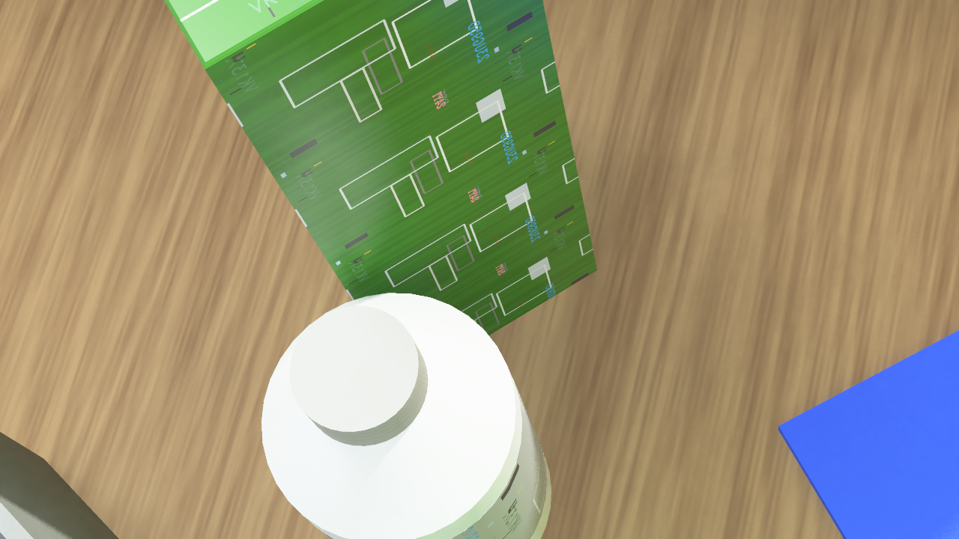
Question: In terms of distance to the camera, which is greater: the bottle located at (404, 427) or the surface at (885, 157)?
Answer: surface at (885, 157)

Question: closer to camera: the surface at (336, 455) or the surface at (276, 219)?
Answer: surface at (336, 455)

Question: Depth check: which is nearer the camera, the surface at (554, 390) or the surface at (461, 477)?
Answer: surface at (461, 477)

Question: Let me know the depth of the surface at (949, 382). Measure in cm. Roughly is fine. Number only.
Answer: 47

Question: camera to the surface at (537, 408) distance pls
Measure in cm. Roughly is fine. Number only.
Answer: 49

